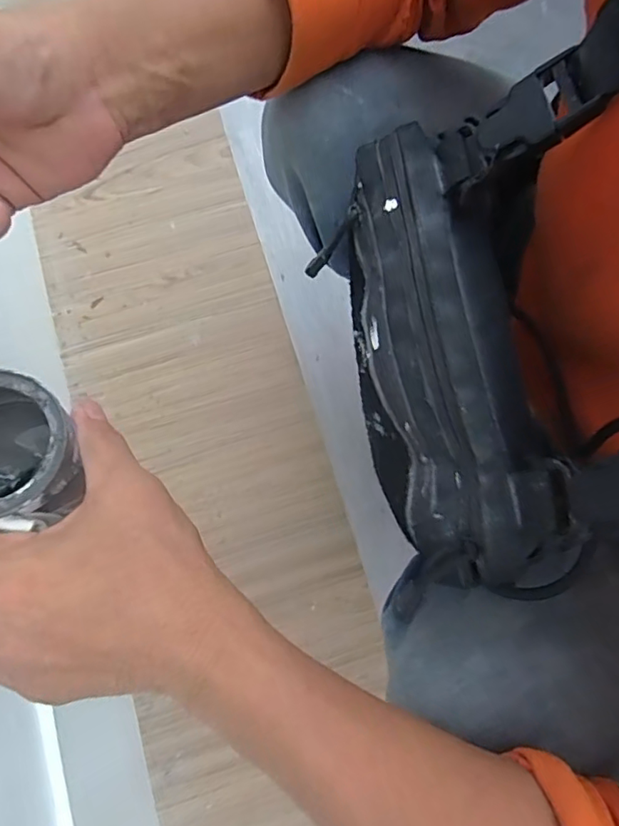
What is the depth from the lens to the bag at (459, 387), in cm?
27.4
